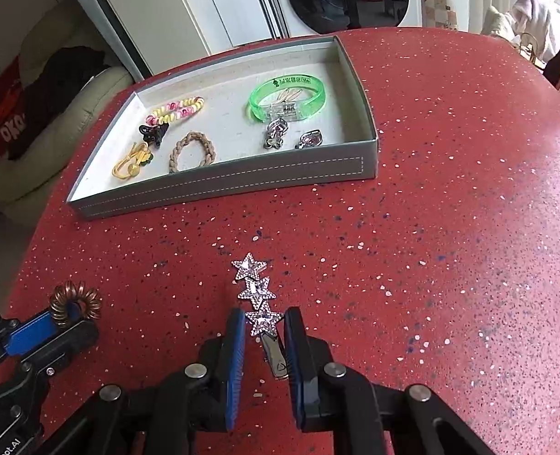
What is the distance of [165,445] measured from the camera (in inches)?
1.80

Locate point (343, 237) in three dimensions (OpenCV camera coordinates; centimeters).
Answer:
(4.0, 0.6, 17.7)

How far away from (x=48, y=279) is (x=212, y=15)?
3.758 ft

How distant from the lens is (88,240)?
242 millimetres

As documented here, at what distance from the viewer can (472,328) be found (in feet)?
0.411

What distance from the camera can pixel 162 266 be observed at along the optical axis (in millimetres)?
198

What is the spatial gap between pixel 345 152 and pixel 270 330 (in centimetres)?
11.8

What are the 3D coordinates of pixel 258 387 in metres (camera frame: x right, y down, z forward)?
(-0.011, 0.088, 0.138)

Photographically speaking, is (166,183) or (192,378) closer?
(192,378)

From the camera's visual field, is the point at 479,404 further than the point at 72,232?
No

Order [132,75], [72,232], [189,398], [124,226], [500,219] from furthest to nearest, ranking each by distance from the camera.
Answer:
1. [132,75]
2. [72,232]
3. [124,226]
4. [500,219]
5. [189,398]

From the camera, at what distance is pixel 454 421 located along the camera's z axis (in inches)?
1.99

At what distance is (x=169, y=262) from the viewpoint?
19.9cm

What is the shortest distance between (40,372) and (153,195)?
0.165m

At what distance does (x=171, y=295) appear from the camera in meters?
0.183

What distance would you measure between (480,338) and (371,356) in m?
0.067

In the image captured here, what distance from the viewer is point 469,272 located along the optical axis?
0.142 meters

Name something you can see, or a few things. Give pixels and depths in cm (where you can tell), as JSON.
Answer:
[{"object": "yellow tie", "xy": [133, 163]}, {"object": "brown hair tie", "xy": [75, 298]}, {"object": "green bangle", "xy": [287, 94]}, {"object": "tray", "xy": [224, 183], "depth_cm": 20.6}, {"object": "sparkly star hair clip", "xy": [255, 289], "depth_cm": 13.5}, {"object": "pink-yellow spiral tie", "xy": [177, 110]}]
